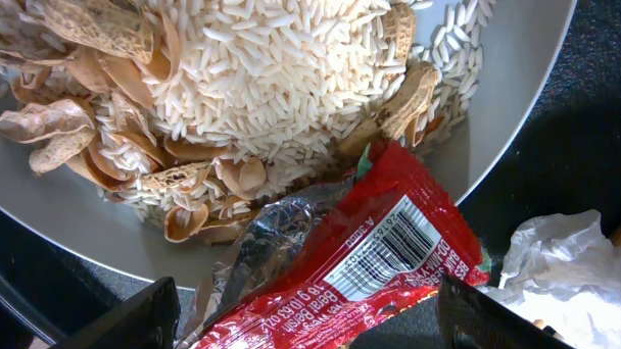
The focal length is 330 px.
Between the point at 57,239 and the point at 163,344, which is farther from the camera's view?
the point at 57,239

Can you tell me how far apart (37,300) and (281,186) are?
0.384ft

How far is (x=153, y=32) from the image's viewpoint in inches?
2.99

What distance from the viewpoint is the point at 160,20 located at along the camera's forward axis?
0.08 m

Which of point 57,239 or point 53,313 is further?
point 53,313

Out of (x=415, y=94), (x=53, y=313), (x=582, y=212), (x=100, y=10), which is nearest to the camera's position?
(x=100, y=10)

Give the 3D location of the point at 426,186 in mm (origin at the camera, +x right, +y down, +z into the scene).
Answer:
(31, 3, 90)

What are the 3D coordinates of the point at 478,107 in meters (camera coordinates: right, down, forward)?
(0.052, -0.021, 0.103)

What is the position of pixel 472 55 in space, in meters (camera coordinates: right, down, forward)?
(0.049, -0.036, 0.100)

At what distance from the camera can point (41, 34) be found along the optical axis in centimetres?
8.5

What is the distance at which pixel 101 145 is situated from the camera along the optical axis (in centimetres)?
10.9

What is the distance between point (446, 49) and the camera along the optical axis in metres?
0.10

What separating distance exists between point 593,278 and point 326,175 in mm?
91

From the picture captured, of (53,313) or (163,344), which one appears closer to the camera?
(163,344)

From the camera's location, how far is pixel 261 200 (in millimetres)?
117

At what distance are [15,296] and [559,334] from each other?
8.18 inches

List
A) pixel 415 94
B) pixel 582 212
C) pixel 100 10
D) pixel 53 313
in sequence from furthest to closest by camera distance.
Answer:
pixel 53 313 → pixel 582 212 → pixel 415 94 → pixel 100 10

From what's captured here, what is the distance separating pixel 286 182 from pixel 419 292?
5.2 cm

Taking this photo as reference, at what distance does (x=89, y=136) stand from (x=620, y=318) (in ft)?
0.56

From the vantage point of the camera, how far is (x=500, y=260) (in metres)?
0.14

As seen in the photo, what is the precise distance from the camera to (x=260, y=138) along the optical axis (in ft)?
0.33

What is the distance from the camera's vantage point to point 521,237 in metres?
0.13

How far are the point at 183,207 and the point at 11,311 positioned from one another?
0.09 m
